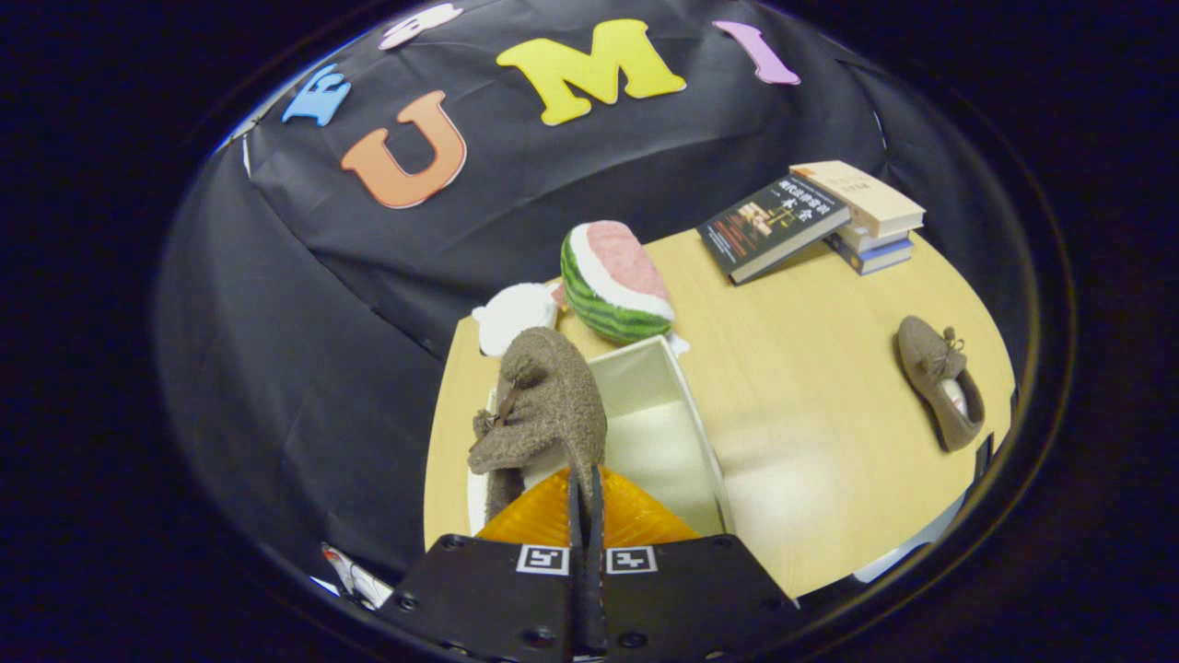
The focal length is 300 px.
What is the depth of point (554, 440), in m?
0.142
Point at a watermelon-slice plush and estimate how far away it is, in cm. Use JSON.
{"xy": [615, 293], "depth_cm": 39.1}
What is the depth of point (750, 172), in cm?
57.4
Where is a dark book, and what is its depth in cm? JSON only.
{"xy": [779, 219], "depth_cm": 40.1}
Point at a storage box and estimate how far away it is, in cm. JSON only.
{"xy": [660, 454], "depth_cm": 31.8}
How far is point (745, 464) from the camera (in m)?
0.283
